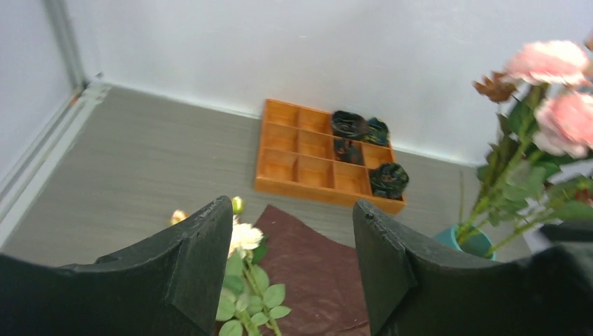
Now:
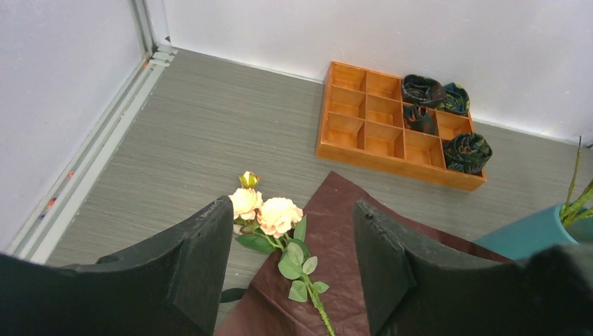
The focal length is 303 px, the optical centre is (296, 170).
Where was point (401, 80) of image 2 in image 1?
[331, 116]
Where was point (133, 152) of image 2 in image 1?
[59, 196]
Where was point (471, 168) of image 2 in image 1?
[393, 194]
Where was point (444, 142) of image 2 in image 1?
[369, 171]
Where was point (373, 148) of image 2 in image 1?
[307, 179]
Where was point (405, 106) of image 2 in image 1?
[335, 139]
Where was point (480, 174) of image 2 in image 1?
[401, 199]
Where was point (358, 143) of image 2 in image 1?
[293, 175]
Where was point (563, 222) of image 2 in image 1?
[459, 240]
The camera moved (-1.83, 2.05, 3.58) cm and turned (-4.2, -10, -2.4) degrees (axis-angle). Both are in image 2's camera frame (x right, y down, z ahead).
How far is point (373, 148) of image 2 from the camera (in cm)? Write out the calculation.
Same point in image 1: (307, 179)
Lens distortion: small
Without the rotation = (307, 179) rotated by (4.2, 10, 2.4) degrees = (361, 158)
Parallax in x = 361 - 373 = -12 px
Pixels from centre = 361 - 296 = 65 px
Depth = (focal length × move right - pixels from centre × move ahead) / parallax = (303 × (-1.83) - 65 × 3.58) / (-12) = (-554.49 - 232.7) / (-12) = -787.19 / (-12) = 65.6 cm
